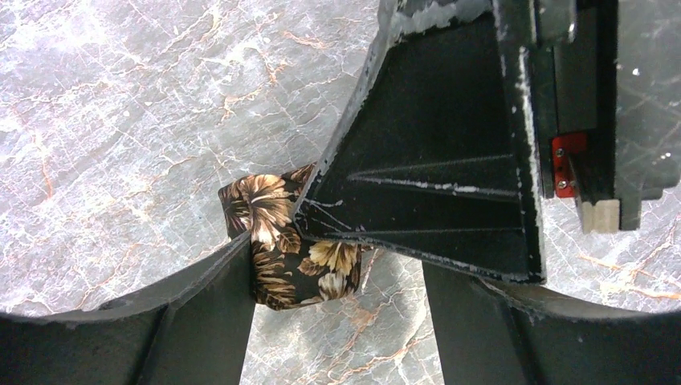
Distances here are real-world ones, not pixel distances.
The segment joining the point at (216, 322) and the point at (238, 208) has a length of 6cm.
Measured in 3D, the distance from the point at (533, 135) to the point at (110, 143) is 21cm.
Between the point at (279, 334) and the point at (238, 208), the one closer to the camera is the point at (238, 208).
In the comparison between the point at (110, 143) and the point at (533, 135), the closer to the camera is the point at (533, 135).
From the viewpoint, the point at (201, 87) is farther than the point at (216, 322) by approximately 10cm.
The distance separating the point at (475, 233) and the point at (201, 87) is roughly 17cm.
